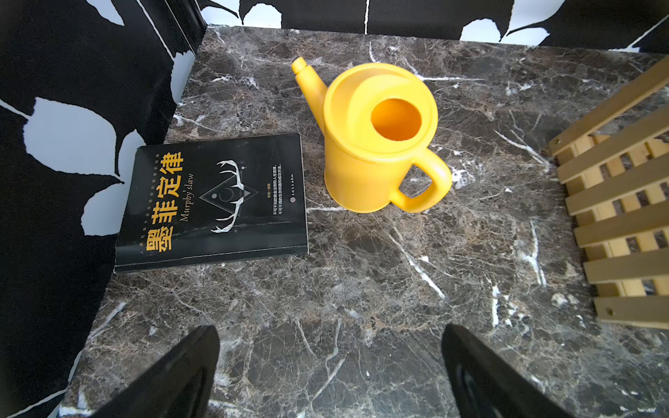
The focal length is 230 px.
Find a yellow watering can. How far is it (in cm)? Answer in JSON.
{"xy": [375, 112], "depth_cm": 19.8}
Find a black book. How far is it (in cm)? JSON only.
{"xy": [214, 206], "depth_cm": 27.2}
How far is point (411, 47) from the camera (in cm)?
38.3
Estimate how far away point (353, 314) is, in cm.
24.7
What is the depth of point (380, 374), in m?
0.228
